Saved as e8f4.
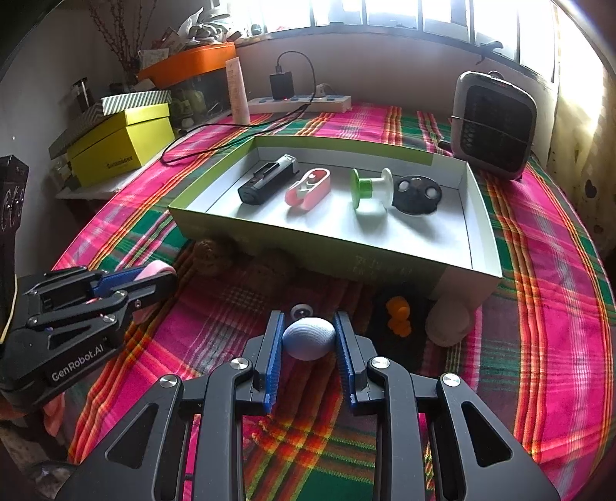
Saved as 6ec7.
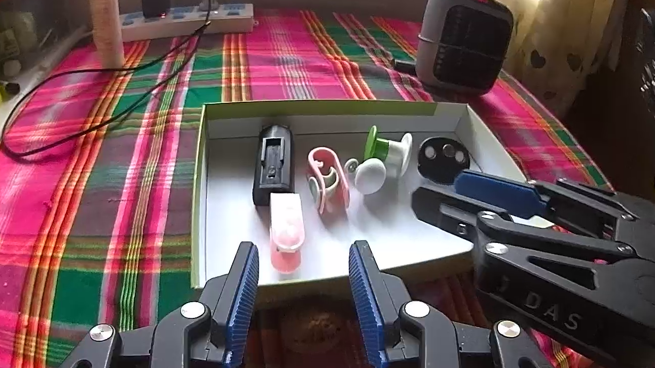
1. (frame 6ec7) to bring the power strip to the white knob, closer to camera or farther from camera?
Closer.
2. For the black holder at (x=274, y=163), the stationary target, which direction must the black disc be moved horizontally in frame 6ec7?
Left.
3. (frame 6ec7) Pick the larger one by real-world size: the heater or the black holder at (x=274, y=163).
The heater.
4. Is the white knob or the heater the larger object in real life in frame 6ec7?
The heater.
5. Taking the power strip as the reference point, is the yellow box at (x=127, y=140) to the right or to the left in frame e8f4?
Left.
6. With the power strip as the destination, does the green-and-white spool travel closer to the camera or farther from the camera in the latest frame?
Farther.
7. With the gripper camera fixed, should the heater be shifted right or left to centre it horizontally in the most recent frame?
Left.
